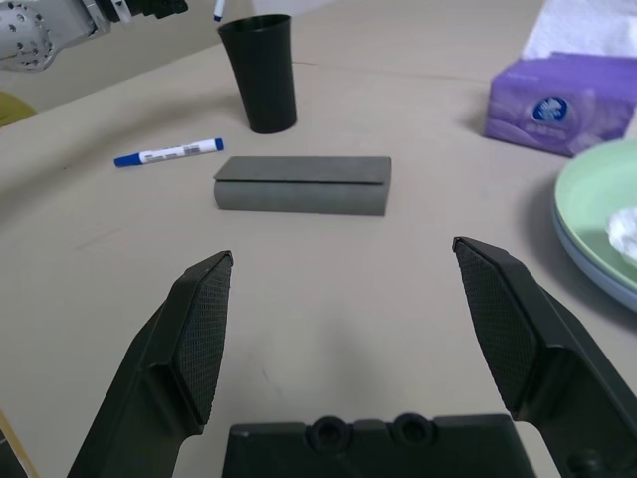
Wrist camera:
- what is distance between the pale blue plate at x=587, y=261 and point x=482, y=175
Roughly is fine.
- 0.15 metres
- what is distance between point x=594, y=442 and point x=242, y=30
Roughly is fine.
- 0.49 metres
- what is distance between point x=501, y=27 and point x=419, y=95
Roughly is fine.
- 0.35 metres
- what is distance between point x=27, y=271 and point x=206, y=277
Roughly is fine.
- 0.30 metres
